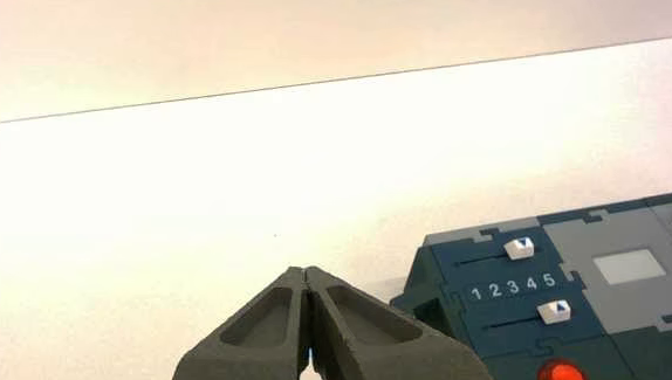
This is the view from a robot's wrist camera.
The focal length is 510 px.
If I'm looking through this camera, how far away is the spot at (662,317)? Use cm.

Around 39.9 cm.

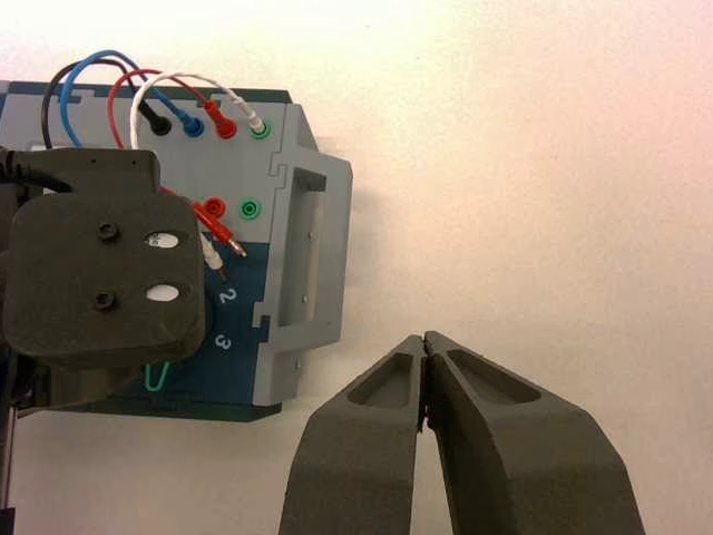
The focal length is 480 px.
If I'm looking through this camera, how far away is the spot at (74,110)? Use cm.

Around 34.3 cm.

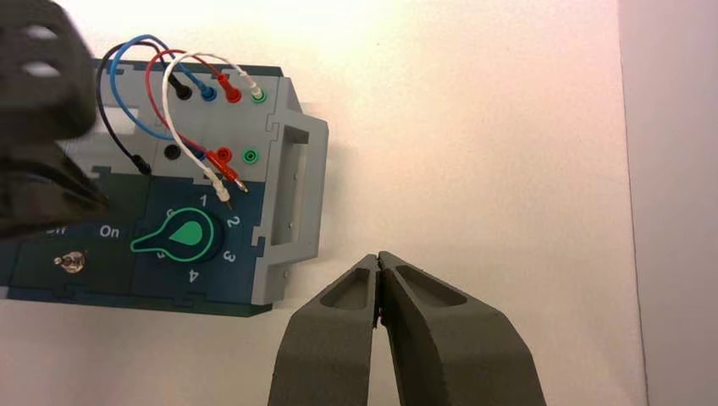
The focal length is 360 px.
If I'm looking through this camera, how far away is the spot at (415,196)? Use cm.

Around 38.4 cm.

